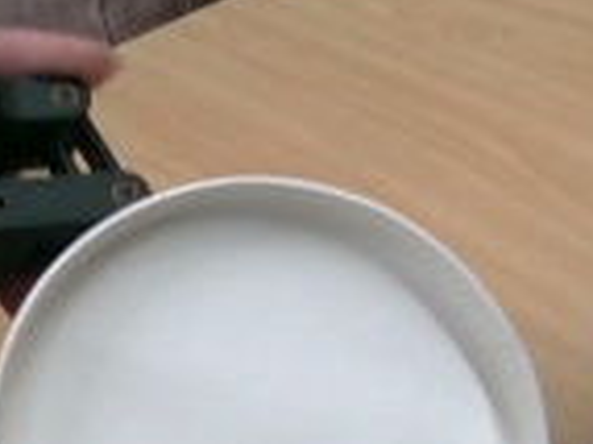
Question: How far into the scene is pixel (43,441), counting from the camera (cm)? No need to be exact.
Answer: Around 12 centimetres

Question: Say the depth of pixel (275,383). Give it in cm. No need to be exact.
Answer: Around 13 centimetres

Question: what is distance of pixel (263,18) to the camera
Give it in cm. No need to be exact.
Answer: Around 51 centimetres

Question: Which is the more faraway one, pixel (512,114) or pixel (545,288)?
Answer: Pixel (512,114)

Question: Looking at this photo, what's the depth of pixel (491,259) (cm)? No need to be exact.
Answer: Around 31 centimetres

